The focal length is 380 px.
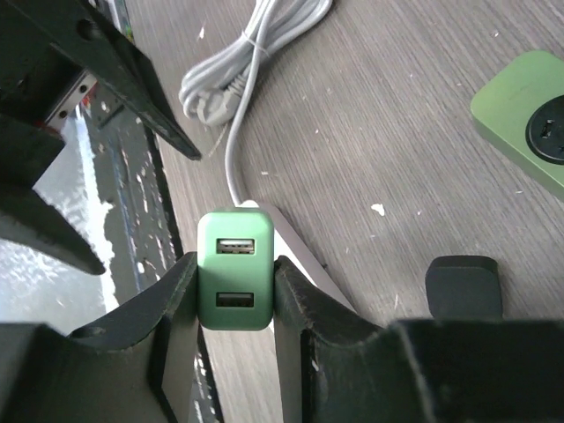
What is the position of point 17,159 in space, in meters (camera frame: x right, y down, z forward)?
(-0.151, -0.030, 0.202)

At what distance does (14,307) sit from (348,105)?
1.895ft

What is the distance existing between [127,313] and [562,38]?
10.92 inches

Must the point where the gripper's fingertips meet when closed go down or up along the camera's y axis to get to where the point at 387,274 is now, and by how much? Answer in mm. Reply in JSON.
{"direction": "down", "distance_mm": 23}

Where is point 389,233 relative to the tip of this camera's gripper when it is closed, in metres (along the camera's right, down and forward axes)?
(0.091, -0.004, 0.123)

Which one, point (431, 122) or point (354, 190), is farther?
point (354, 190)

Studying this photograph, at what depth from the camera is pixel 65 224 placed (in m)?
0.216

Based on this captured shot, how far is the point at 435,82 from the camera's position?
10.63 inches

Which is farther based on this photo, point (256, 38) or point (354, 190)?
point (256, 38)

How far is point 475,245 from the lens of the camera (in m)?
0.243

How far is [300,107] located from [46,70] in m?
0.194

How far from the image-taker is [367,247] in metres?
0.278

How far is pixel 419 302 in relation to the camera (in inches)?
10.01

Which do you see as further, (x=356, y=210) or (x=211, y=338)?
(x=211, y=338)

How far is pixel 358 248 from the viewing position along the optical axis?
28.1 centimetres

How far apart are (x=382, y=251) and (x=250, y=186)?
0.130m

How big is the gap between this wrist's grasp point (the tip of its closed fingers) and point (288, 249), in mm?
137

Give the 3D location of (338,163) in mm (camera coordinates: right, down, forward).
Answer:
(43, -37, 299)

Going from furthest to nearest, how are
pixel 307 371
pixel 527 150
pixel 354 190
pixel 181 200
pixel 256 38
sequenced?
pixel 181 200, pixel 256 38, pixel 354 190, pixel 527 150, pixel 307 371

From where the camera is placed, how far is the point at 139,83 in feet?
0.630

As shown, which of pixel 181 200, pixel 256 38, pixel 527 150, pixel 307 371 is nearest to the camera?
pixel 307 371

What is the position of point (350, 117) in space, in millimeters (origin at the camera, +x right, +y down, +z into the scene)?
(52, -72, 300)

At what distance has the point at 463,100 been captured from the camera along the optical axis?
0.850ft

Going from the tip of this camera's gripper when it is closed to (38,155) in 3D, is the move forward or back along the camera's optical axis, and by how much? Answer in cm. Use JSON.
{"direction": "forward", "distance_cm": 6.4}

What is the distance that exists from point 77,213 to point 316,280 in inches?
14.49

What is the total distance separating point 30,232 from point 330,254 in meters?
0.199

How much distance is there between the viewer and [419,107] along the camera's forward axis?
27.3 cm
